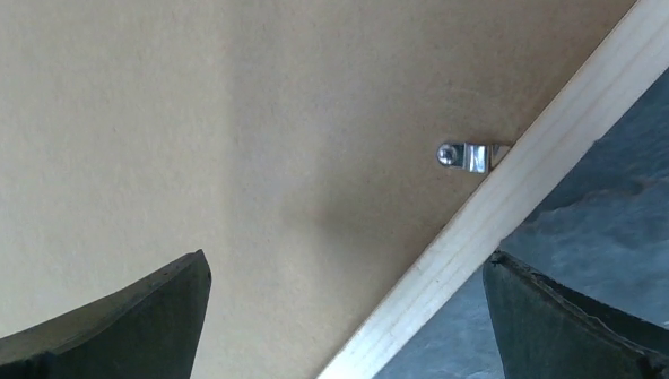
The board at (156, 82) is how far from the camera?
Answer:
In this image, the depth of the board at (156, 82) is roughly 19.6 cm.
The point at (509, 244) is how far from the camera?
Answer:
In this image, the depth of the point at (509, 244) is roughly 15.9 cm.
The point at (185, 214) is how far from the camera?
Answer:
In this image, the depth of the point at (185, 214) is roughly 20.6 cm.
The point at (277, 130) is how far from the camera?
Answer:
In this image, the depth of the point at (277, 130) is roughly 18.0 cm.
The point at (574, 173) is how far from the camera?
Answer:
In this image, the depth of the point at (574, 173) is roughly 14.6 cm.
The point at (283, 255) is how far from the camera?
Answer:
In this image, the depth of the point at (283, 255) is roughly 19.2 cm.
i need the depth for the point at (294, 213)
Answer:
The camera is separated from the point at (294, 213) by 18.6 cm.
